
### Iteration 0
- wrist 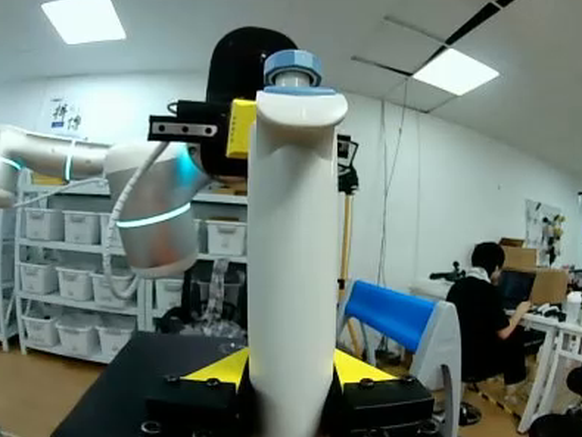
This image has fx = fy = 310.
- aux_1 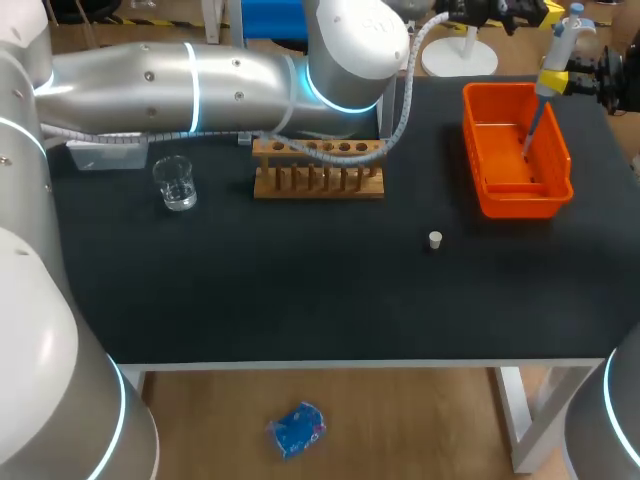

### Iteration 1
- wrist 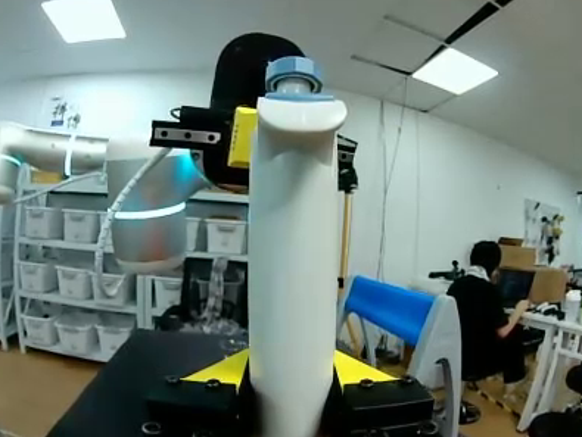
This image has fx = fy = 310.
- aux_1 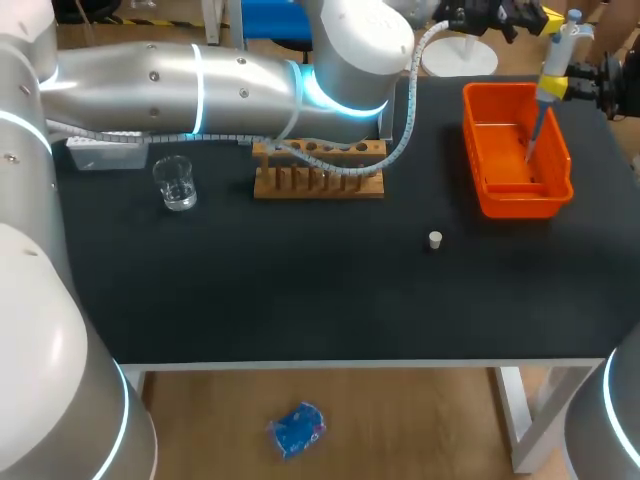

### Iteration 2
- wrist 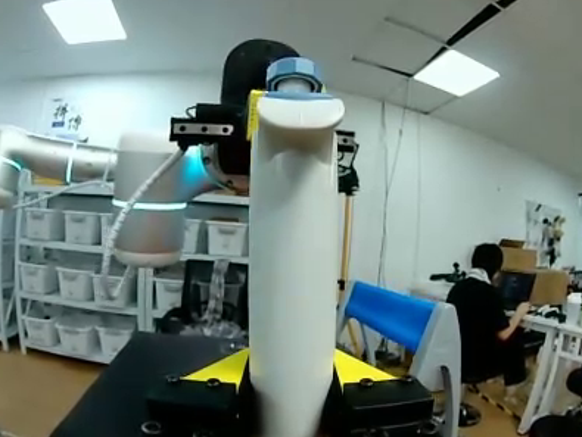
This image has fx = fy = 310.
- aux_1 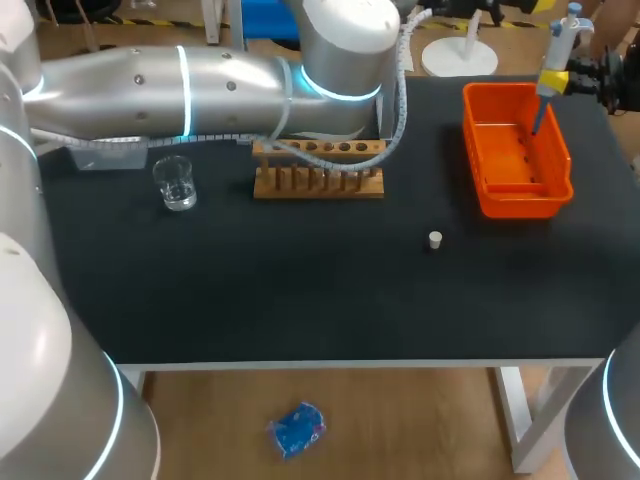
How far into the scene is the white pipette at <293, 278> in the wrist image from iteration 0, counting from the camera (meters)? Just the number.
0.08
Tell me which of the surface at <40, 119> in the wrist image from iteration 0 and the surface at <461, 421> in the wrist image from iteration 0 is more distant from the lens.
surface at <40, 119> in the wrist image from iteration 0
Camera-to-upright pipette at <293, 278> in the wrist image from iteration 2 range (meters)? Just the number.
0.08
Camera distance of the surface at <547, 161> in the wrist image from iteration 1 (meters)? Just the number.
3.73
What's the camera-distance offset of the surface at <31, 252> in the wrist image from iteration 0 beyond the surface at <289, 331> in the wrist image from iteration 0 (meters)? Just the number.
2.04
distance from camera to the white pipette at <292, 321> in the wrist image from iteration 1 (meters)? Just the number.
0.08
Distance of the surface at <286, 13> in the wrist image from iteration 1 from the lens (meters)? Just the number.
1.83
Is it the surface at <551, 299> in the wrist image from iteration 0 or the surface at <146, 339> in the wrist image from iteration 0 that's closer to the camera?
surface at <146, 339> in the wrist image from iteration 0
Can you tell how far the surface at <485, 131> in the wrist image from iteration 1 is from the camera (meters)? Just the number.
3.34
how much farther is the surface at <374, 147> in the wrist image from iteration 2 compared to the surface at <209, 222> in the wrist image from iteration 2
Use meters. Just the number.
0.91
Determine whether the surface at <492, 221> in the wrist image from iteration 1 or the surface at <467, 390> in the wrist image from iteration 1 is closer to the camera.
surface at <467, 390> in the wrist image from iteration 1
